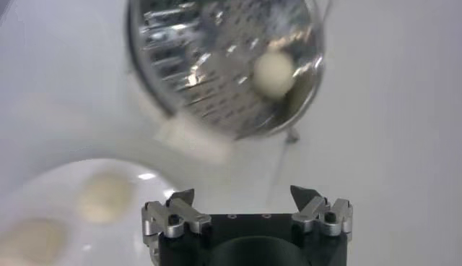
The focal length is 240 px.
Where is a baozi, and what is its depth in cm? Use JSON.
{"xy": [273, 70], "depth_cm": 39.9}
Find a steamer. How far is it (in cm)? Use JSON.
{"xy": [210, 58], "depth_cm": 36.9}
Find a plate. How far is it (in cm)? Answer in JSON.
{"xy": [65, 181], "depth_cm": 37.8}
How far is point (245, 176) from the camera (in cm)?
55.8
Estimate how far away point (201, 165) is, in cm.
50.9
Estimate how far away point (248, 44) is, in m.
0.402
